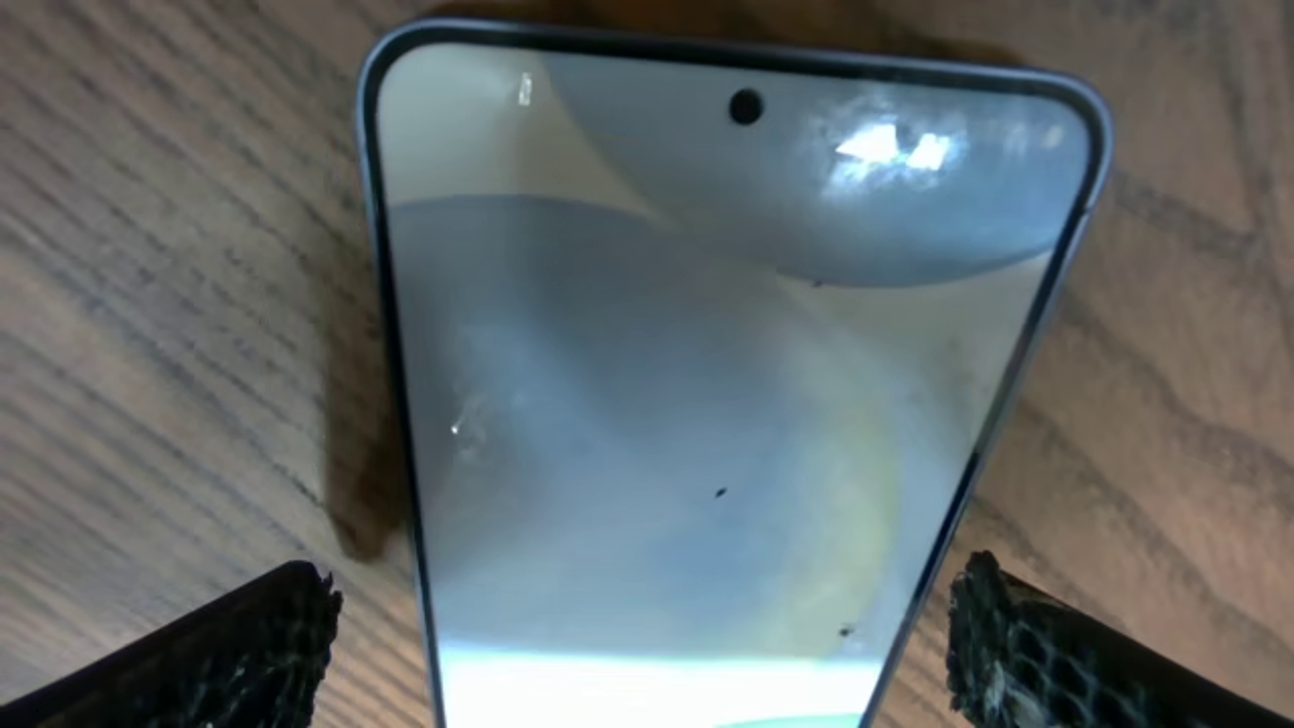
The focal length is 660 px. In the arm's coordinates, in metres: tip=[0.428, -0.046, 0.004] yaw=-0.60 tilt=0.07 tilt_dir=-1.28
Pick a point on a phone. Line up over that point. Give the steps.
Phone: at (724, 243)
Where the gripper would land: (639, 559)
Error right in the picture ~ 0.009 m
Error up in the picture ~ 0.050 m
Picture right, in the arm's axes = (cos(yaw), sin(yaw)) = (cos(-0.60), sin(-0.60)) = (0.825, -0.565)
Picture up, in the arm's axes = (-sin(yaw), cos(yaw)) = (0.565, 0.825)
Move = error right * picture right + error up * picture up = 0.009 * (0.825, -0.565) + 0.050 * (0.565, 0.825) = (0.036, 0.036) m
New position = tip + move = (0.428, -0.046) + (0.036, 0.036) = (0.464, -0.010) m
Length of the move = sqrt(0.036**2 + 0.036**2) = 0.051 m
Already lined up (within 0.02 m)? 0.051 >= 0.02, so no
